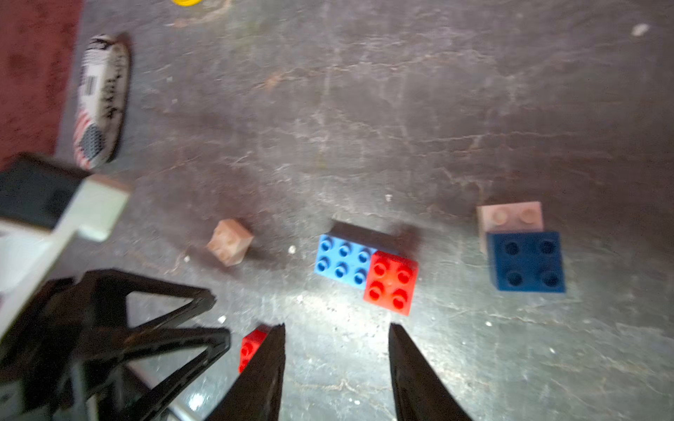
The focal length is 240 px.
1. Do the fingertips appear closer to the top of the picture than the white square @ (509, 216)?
no
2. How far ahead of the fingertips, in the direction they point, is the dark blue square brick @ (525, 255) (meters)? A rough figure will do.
0.05
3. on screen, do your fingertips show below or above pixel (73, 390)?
above
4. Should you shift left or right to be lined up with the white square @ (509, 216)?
right
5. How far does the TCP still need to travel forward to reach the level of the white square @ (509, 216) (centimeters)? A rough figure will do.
7
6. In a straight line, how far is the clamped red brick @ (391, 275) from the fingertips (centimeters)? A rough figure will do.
8
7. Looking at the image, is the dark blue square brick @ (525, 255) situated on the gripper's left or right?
right
